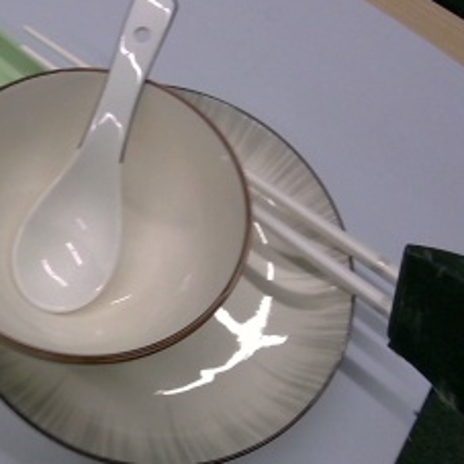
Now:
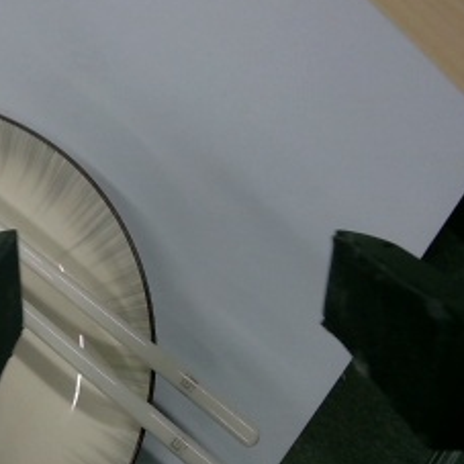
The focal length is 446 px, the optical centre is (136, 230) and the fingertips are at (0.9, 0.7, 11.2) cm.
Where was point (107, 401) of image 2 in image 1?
[311, 281]
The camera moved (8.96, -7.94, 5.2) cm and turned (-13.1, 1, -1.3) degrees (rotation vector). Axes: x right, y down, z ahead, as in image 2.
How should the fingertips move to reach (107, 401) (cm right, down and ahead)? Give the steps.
In image 1: (311, 281)
Lens distortion: small
Corrected for the turn = (311, 281) rotated by (13.1, -1, 1.3) degrees = (302, 182)
Disparity in y = 182 - 401 = -219 px
Pixels from centre = 182 - 230 = -48 px
Depth = (focal length * move down - pixels from centre * move ahead) / disparity = (446 * (-7.94) - (-48) * 5.2) / (-219) = (-3541.24 - (-249.6)) / (-219) = -3291.64 / (-219) = 15.0 cm
Right of the camera = (x - centre x) * depth / focal length = (107 - 136) * 15.0 / 446 = -1.0 cm
Down from the camera = (y - centre y) * depth / focal length = (401 - 230) * 15.0 / 446 = 5.8 cm
Offset = (right, down, depth) - fingertips = (-1.0, 5.8, 15.0) - (0.9, 0.7, 11.2) = (-1.9, 5.1, 3.8) cm
Would the fingertips close on that exact spot? no
